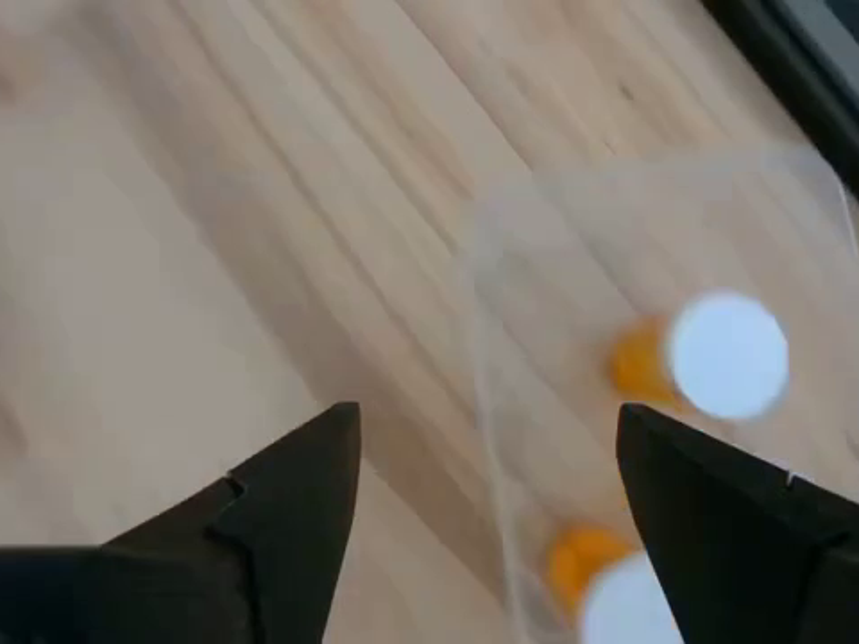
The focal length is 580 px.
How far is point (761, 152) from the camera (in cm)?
29.6
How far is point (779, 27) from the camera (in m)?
0.293
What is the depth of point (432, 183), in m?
0.279
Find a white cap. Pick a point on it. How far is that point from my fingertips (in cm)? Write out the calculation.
Where the fingertips would meet: at (497, 426), depth ≈ 10.9 cm
White cap: at (725, 337), depth ≈ 21.6 cm
Forward = object depth - fingertip depth = 21.6 - 10.9 = 10.7 cm
Right of the fingertips ≈ 9.6 cm
Down from the fingertips ≈ -1.5 cm
Total distance = √(forward² + right² + down²) = √(10.7² + 9.6² + (-1.5)²) = 14.5 cm
